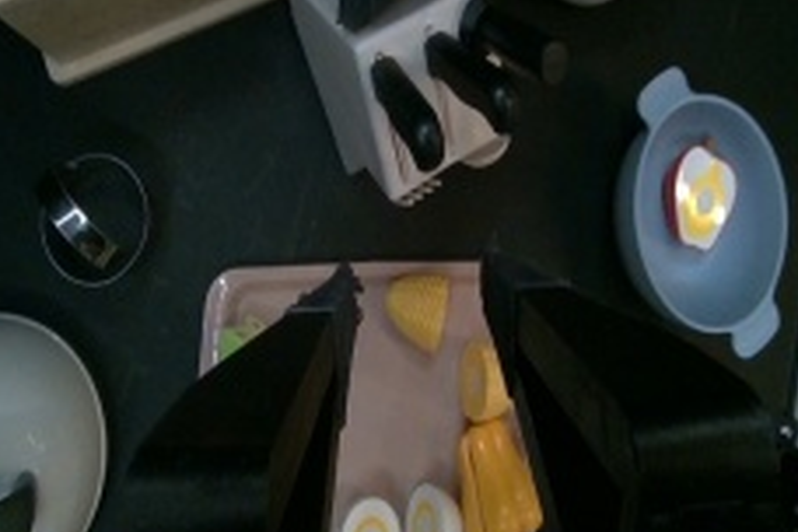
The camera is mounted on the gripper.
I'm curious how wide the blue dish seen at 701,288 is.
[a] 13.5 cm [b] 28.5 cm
a
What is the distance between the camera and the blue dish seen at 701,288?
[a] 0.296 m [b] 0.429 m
b
